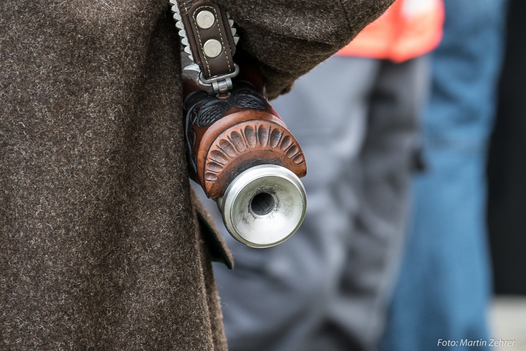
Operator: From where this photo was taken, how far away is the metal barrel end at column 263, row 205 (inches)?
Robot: 25.6 inches, roughly.
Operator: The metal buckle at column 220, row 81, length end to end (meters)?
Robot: Looks like 0.030 meters.
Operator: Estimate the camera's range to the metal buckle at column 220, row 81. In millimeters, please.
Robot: 671 millimeters.
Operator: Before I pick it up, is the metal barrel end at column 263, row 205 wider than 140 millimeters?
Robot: No.
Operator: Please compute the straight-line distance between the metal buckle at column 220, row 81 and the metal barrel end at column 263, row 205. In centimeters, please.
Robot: Around 9.9 centimeters, point to point.
